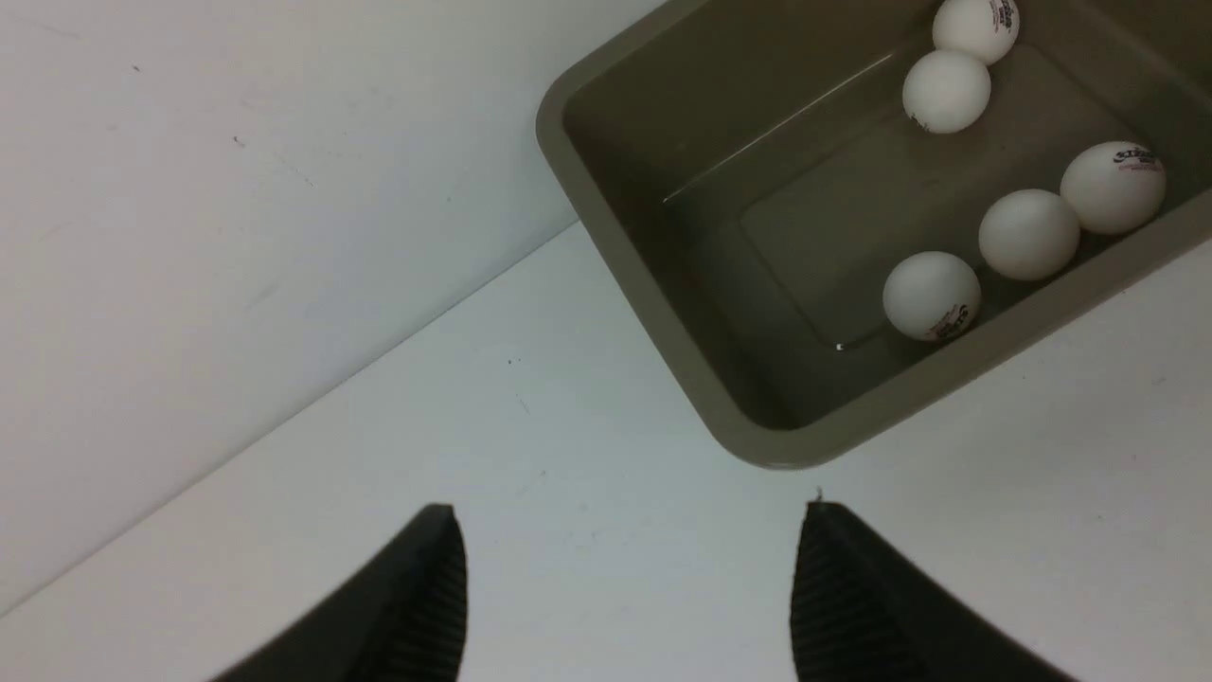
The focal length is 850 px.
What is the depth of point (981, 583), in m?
0.348
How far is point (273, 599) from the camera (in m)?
0.445
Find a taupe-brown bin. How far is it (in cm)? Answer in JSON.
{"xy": [759, 183], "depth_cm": 44.9}
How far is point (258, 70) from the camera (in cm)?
31.6
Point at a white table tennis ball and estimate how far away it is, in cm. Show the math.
Position in the image: (932, 287)
Edges: (932, 252), (932, 340)
Span in the image = 340 − 252 = 88 px
Real span ≈ 3.9 cm
Distance = focal length × real span / span in the image = 850 × 3.9 / 88 = 37.7 cm
